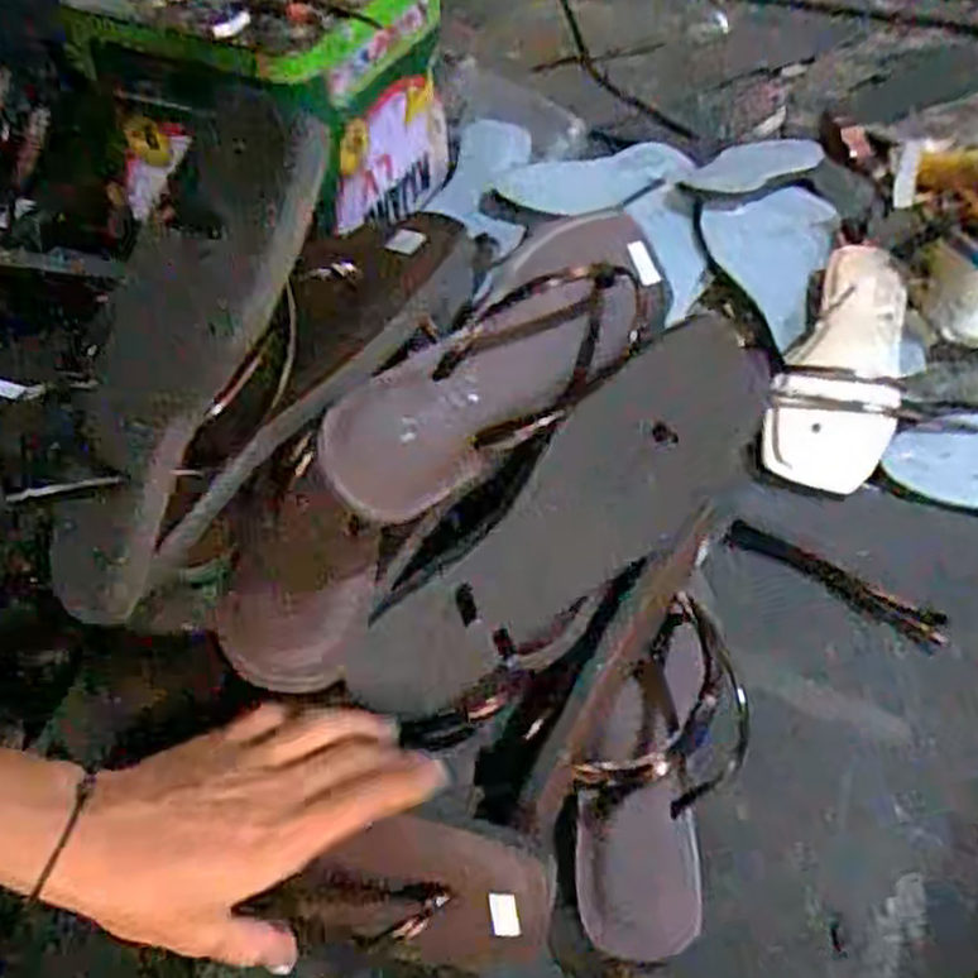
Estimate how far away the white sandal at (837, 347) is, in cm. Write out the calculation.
Endpoints: (878, 247), (809, 488)
True size ≈ 20.8 cm
Size in the image = sqrt((878 - 809)^2 + (488 - 247)^2) = 251 px
Focal length ≈ 940 px
Depth = focal length * true size / size in the image = 940 * 20.8 / 251 = 77.9 cm
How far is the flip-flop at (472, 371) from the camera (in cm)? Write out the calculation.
Endpoints: (336, 496), (646, 242)
True size ≈ 20.0 cm
Size in the image = sqrt((646 - 336)^2 + (496 - 242)^2) = 401 px
Depth = focal length * true size / size in the image = 940 * 20.0 / 401 = 46.9 cm
